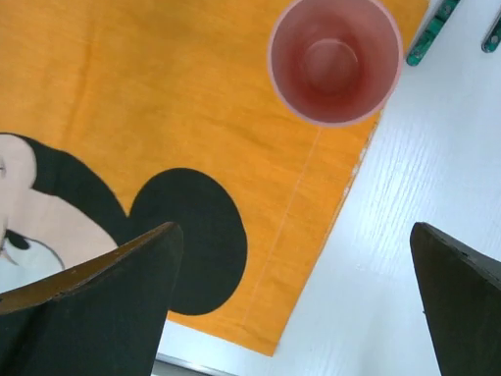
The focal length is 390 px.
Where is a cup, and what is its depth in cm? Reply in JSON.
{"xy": [336, 44], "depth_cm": 36.2}
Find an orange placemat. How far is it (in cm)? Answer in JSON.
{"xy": [138, 115], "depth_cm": 38.3}
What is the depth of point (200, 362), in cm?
44.6
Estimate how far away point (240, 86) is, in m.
0.37
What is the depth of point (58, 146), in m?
0.39
